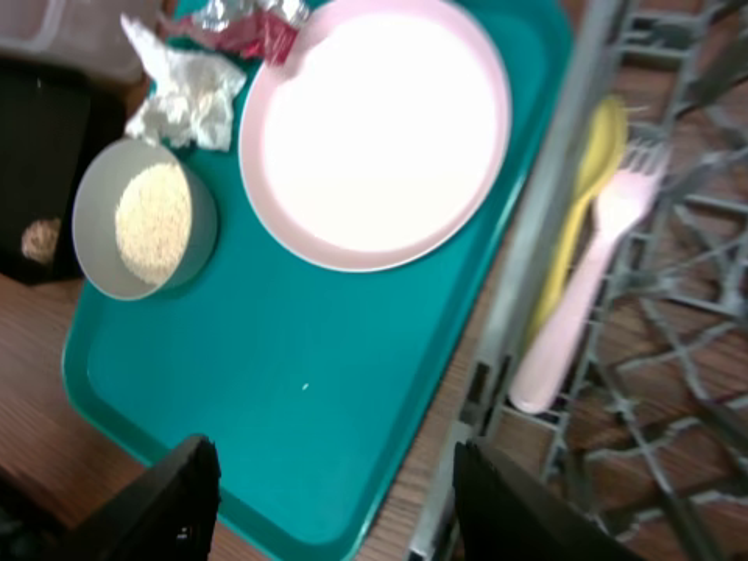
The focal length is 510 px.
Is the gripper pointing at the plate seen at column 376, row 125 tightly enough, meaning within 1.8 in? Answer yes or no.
Yes
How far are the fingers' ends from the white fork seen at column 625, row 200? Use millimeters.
235 mm away.
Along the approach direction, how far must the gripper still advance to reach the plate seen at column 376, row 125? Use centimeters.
28.6 cm ahead.
